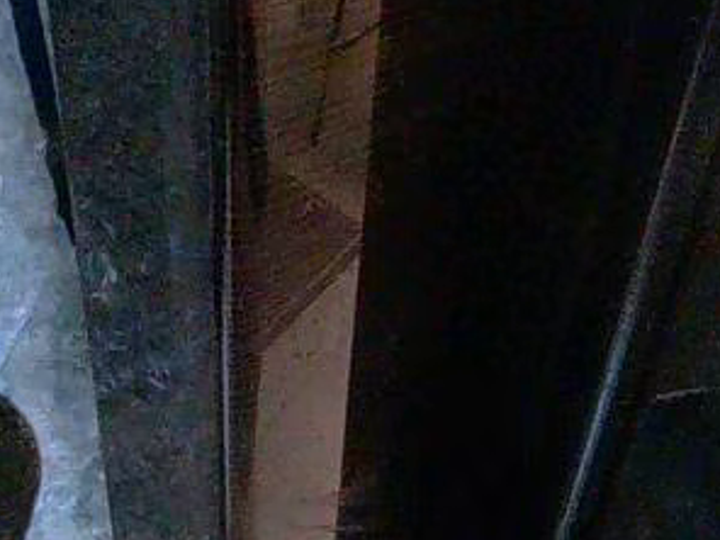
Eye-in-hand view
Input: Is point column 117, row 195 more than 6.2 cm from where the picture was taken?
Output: yes
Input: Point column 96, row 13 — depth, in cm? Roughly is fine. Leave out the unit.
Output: 9
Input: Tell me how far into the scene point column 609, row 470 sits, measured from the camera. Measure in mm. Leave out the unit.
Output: 133
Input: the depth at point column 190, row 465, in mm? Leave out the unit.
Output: 133
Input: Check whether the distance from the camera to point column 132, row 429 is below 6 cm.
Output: no
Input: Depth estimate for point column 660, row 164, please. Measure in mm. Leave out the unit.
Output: 108
